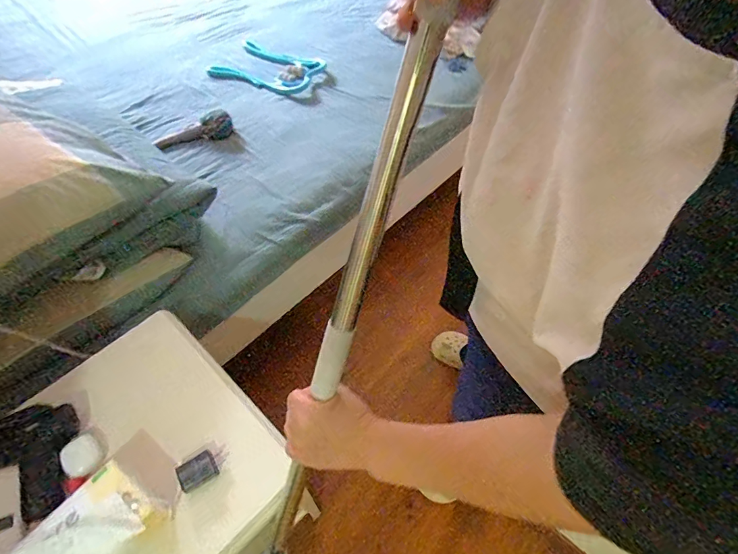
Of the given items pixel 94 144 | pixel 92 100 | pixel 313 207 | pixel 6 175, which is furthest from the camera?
pixel 92 100

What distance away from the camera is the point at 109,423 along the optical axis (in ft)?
2.006

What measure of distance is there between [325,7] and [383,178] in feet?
5.395

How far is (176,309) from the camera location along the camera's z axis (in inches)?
33.02

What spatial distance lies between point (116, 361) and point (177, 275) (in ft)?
0.740

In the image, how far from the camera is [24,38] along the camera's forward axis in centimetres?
135.0

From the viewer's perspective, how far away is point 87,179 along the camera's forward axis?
65.9 cm

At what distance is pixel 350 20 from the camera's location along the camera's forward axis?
1593 millimetres

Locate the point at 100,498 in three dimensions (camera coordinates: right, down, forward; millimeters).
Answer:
(-323, 267, 506)

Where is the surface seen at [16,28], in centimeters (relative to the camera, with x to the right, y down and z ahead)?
(-115.5, -81.3, 137.6)

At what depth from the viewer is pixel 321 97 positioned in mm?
1288

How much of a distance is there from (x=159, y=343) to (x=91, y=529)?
0.901ft

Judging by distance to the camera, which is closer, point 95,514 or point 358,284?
point 358,284

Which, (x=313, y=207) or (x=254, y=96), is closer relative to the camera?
(x=313, y=207)

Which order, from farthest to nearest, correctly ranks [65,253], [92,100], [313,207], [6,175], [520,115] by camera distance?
[92,100] > [313,207] > [65,253] > [6,175] > [520,115]

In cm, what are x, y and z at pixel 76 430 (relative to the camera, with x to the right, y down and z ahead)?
(-42.2, 22.0, 60.6)

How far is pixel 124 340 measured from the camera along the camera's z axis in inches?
26.97

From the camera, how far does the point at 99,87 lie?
121.7 centimetres

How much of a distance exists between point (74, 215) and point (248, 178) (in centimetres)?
47.1

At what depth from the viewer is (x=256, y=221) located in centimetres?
95.9

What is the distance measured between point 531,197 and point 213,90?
1.285m

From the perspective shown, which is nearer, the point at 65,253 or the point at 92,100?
the point at 65,253

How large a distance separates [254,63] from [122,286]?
93.7cm
